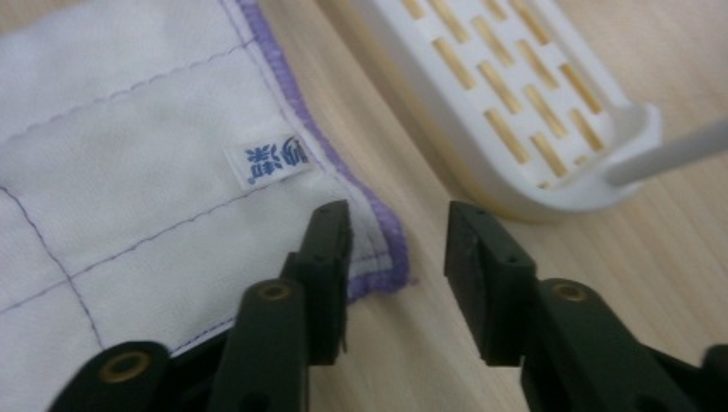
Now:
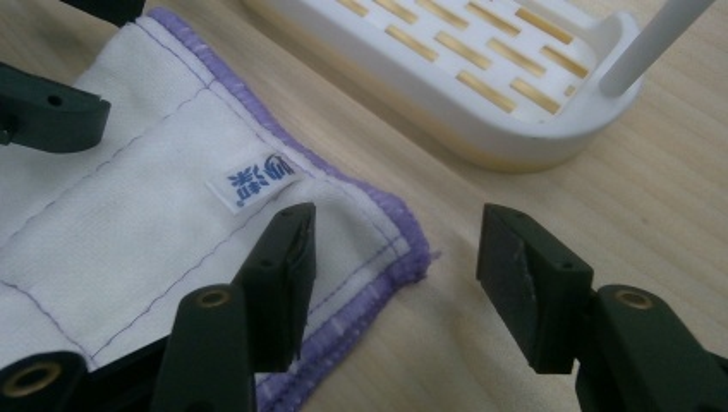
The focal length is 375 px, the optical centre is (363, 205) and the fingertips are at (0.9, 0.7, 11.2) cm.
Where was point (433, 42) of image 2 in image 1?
[475, 69]
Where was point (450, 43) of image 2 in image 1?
[491, 76]
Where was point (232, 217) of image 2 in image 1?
[237, 186]
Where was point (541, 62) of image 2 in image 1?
[566, 124]
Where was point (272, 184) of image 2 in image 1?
[285, 168]
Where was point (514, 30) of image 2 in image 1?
[552, 83]
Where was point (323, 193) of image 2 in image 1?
[329, 190]
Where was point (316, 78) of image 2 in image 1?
[351, 61]
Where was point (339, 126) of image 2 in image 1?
[359, 119]
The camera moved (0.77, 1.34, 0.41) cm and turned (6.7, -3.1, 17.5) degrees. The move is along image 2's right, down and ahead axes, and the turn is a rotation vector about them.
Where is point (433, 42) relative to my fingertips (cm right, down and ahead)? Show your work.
In image 1: (475, 69)
Lens distortion: small
Without the rotation = (475, 69) rotated by (-6.7, 3.1, -17.5) degrees = (454, 85)
Shift in y = 85 − 42 = 43 px
Pixels from centre = 85 − 205 = -120 px
Depth = (focal length × move down − pixels from centre × move ahead) / shift = (375 × 1.34 − (-120) × 0.41) / 43 = (502.5 − (-49.2)) / 43 = 551.7 / 43 = 12.8 cm
Right of the camera = (x − centre x) × depth / focal length = (433 − 363) × 12.8 / 375 = 2.4 cm
Down from the camera = (y − centre y) × depth / focal length = (42 − 205) × 12.8 / 375 = -5.6 cm
Offset = (right, down, depth) − fingertips = (2.4, -5.6, 12.8) − (0.9, 0.7, 11.2) = (1.5, -6.3, 1.6) cm
Would closing now pinch that exact spot? no
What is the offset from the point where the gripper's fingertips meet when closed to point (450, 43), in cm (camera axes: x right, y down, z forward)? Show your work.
In image 1: (491, 76)
Lens distortion: small
Without the rotation = (491, 76) rotated by (-6.7, 3.1, -17.5) degrees = (471, 87)
Shift in y = 87 − 43 = 44 px
Pixels from centre = 87 − 205 = -118 px
Depth = (focal length × move down − pixels from centre × move ahead) / shift = (375 × 1.34 − (-118) × 0.41) / 44 = (502.5 − (-48.38)) / 44 = 550.88 / 44 = 12.5 cm
Right of the camera = (x − centre x) × depth / focal length = (450 − 363) × 12.5 / 375 = 2.9 cm
Down from the camera = (y − centre y) × depth / focal length = (43 − 205) × 12.5 / 375 = -5.4 cm
Offset = (right, down, depth) − fingertips = (2.9, -5.4, 12.5) − (0.9, 0.7, 11.2) = (2.0, -6.1, 1.3) cm
Would closing now pinch that exact spot? no
